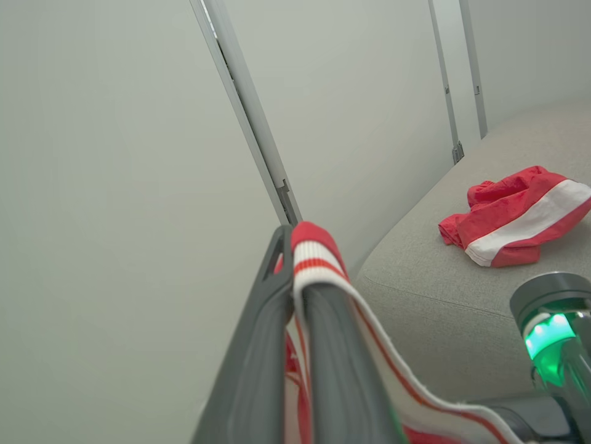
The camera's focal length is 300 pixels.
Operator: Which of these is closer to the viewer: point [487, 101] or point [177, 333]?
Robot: Point [177, 333]
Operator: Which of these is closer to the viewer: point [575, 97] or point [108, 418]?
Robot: Point [108, 418]
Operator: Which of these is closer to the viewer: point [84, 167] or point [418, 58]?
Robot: Point [84, 167]
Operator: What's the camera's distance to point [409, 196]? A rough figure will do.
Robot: 1202 millimetres
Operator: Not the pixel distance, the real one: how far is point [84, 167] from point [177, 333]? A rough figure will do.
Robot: 341 millimetres
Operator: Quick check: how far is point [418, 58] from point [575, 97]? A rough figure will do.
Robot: 587 millimetres
